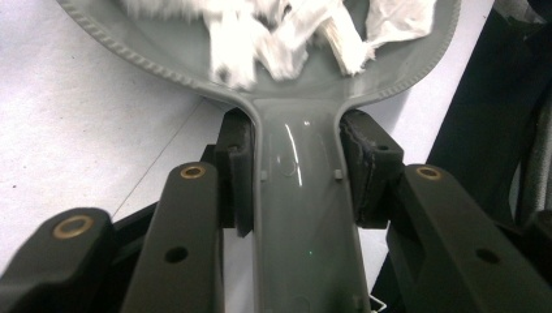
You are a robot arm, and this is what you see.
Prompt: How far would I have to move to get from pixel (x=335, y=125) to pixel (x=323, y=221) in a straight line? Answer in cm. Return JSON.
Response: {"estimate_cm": 3.2}

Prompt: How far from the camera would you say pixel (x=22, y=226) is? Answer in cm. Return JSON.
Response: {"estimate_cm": 9.4}

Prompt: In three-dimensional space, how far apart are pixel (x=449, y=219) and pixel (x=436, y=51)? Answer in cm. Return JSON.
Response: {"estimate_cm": 8.3}

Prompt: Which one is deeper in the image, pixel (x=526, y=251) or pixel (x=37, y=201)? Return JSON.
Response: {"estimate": "pixel (x=37, y=201)"}

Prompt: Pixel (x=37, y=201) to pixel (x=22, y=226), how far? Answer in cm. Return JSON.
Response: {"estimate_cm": 0.9}

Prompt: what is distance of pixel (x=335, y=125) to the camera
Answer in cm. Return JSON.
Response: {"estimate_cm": 9.4}

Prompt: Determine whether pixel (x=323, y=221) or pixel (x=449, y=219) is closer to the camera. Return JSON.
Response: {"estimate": "pixel (x=449, y=219)"}

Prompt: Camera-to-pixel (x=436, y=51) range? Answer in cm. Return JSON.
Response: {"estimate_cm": 11.5}

